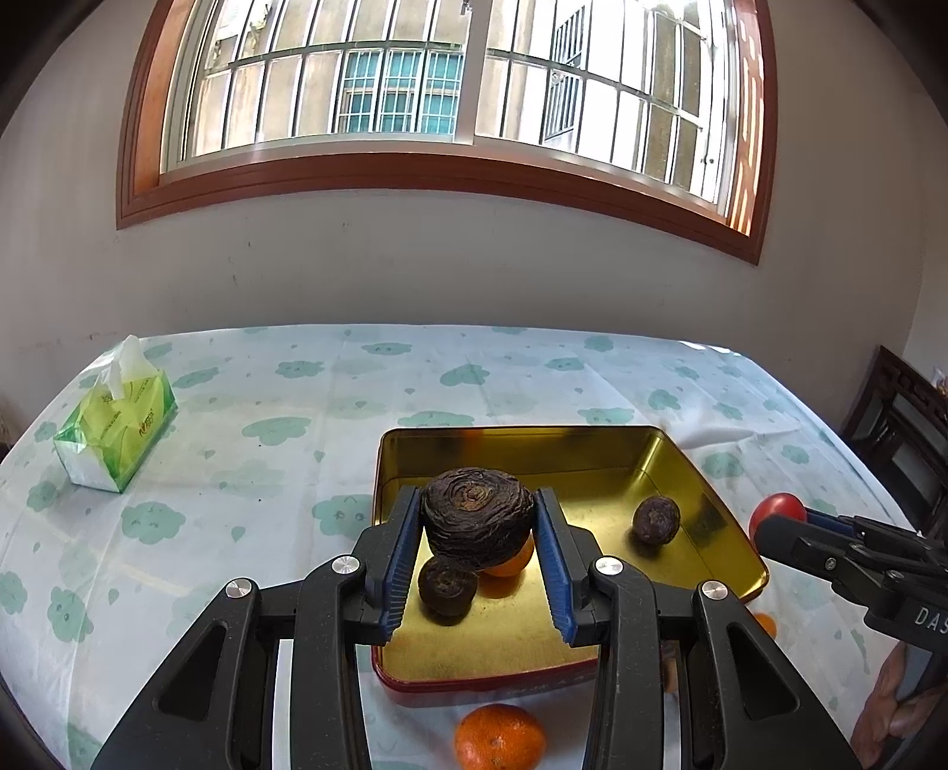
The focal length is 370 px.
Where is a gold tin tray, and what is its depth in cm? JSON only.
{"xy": [600, 471], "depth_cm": 30.9}
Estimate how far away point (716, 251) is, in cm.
67.7
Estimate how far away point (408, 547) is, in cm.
9.5
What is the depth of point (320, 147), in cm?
52.6
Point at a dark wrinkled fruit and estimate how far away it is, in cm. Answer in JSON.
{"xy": [475, 512], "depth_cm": 10.9}
